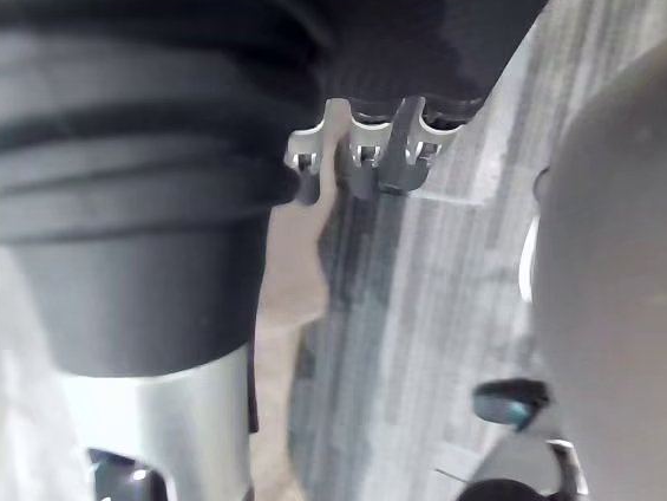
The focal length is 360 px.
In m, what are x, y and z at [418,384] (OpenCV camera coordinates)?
(0.167, 0.264, 0.694)

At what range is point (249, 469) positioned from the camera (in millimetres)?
80

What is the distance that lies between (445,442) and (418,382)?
0.125 metres

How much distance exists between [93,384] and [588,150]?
0.406 ft

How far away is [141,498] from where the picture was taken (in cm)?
6.6

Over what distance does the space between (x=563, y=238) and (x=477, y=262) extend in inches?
20.80

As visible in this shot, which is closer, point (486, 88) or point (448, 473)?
point (486, 88)

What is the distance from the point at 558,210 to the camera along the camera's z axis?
14.0 cm

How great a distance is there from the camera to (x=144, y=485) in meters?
0.067

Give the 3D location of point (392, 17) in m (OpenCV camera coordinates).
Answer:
(0.010, -0.040, 0.064)

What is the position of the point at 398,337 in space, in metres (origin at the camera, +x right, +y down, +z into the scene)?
(0.129, 0.173, 0.704)

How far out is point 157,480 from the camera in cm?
6.7

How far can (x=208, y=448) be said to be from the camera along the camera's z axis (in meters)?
0.070

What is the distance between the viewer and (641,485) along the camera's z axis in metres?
0.096

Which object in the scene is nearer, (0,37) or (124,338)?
(0,37)

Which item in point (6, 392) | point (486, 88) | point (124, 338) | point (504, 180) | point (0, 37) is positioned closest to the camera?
point (0, 37)

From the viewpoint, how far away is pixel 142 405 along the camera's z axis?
0.065m

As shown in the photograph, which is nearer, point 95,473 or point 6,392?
point 95,473

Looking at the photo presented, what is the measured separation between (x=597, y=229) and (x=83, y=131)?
0.148 metres

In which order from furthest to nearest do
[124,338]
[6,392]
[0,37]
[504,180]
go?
[504,180] > [6,392] > [124,338] > [0,37]

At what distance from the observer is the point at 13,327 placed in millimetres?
220

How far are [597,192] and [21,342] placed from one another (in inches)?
12.52

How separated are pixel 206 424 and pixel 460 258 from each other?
0.633m
